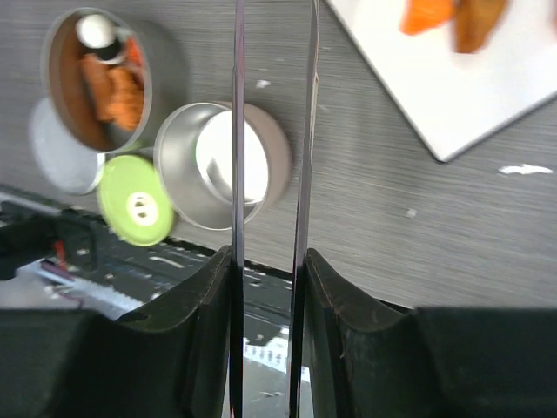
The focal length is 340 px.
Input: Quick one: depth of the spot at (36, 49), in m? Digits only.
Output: 0.426
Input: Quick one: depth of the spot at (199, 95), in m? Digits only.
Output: 0.357
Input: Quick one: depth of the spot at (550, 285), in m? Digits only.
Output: 0.283
